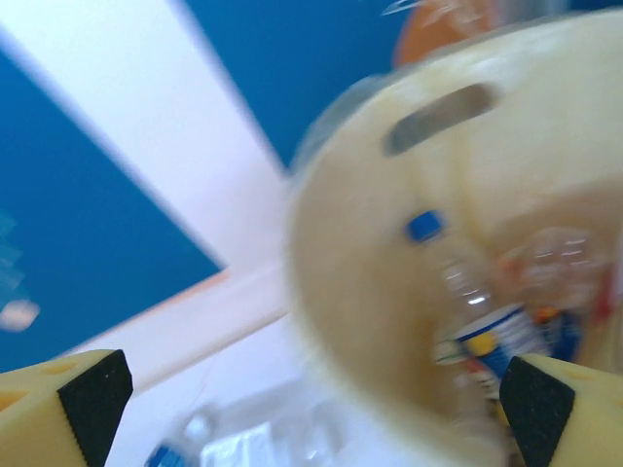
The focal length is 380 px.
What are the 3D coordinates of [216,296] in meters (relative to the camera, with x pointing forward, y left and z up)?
(0.503, 0.122, -0.082)

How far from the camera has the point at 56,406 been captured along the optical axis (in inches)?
2.72

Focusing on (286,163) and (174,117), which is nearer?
(174,117)

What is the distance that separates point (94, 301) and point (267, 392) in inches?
9.43

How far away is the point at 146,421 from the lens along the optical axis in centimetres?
53.4

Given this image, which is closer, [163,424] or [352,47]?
[352,47]

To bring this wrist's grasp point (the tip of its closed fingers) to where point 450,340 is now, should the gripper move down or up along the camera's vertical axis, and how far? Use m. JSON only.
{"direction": "down", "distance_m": 0.049}

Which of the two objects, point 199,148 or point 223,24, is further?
point 199,148

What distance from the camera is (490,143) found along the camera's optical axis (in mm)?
298

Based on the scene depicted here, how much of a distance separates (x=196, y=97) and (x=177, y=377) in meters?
0.41

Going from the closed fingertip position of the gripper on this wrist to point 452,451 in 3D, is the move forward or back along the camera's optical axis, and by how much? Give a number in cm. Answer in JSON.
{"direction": "forward", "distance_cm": 7.3}

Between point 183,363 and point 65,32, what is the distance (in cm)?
44.8

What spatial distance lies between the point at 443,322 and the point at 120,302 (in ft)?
1.23

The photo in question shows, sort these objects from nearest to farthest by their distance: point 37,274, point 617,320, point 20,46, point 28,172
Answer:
point 617,320
point 20,46
point 28,172
point 37,274

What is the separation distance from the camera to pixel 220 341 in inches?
22.15

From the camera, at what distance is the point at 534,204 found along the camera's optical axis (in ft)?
1.04

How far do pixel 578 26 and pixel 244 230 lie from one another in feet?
1.13

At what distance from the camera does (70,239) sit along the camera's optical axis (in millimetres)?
393

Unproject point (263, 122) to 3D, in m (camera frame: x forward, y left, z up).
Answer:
(0.367, 0.044, 0.107)

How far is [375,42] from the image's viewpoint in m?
0.35

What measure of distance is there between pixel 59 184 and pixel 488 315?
1.262 ft

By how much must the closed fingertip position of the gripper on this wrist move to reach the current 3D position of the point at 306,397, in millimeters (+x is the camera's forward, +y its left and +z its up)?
(370, 6, -166)

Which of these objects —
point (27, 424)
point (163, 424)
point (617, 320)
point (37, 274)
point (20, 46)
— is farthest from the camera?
point (163, 424)

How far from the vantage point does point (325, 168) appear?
247 millimetres

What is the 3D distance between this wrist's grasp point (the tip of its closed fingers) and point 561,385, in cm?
5.2

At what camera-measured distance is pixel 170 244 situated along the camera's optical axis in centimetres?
43.0

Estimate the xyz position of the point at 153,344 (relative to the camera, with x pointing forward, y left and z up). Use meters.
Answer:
(0.532, 0.218, -0.156)
